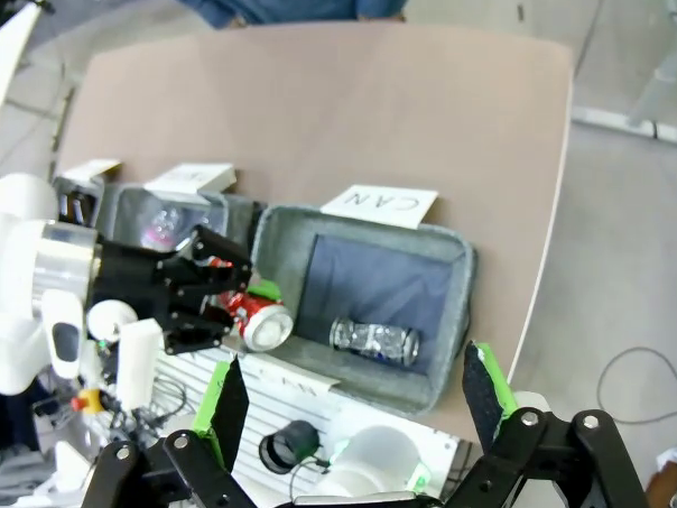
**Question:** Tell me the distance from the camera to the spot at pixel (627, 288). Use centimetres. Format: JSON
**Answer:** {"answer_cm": 113}

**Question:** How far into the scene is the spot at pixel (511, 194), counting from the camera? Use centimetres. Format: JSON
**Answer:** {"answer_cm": 52}

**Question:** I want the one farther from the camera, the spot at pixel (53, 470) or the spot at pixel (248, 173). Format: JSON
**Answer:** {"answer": "spot at pixel (53, 470)"}

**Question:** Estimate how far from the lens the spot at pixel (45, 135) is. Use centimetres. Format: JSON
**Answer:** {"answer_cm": 229}

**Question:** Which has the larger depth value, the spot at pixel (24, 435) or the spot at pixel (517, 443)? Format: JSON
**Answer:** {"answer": "spot at pixel (24, 435)"}

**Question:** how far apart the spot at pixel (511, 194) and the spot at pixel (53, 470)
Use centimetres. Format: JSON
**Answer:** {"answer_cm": 267}

